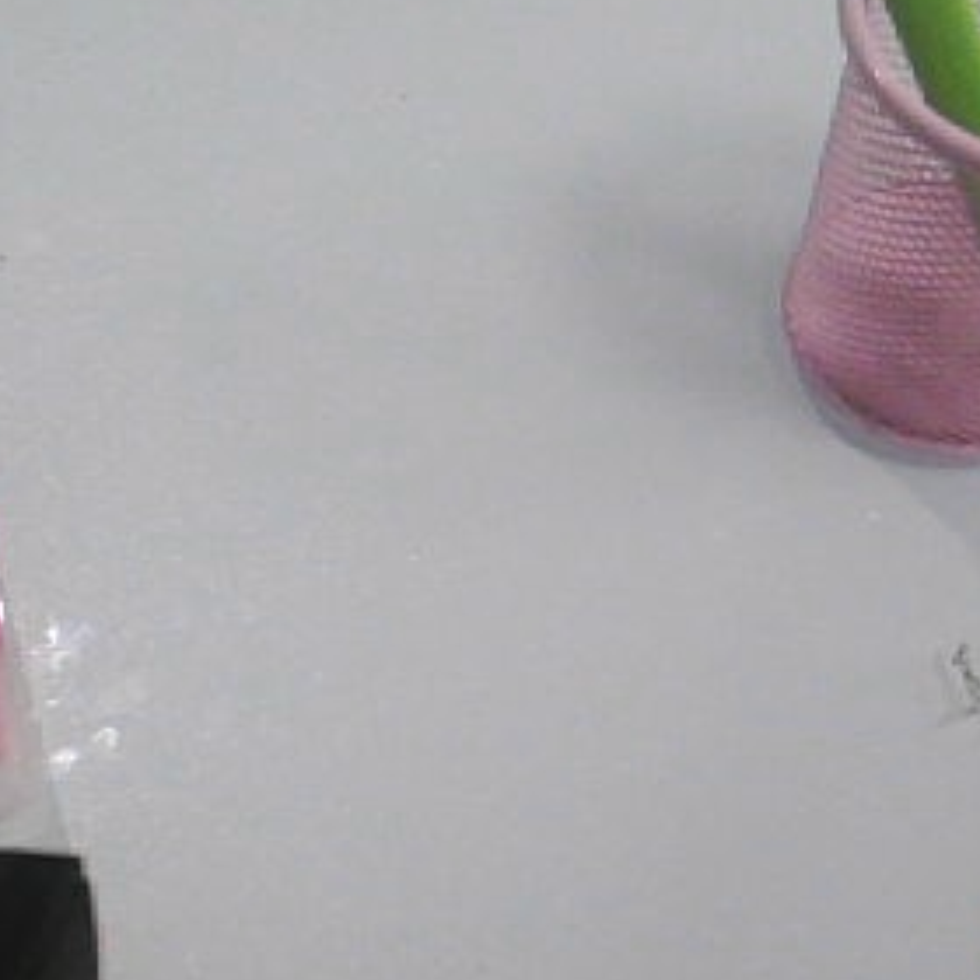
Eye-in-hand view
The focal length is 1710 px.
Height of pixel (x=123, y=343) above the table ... 0 inches
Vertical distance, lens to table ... 13 inches
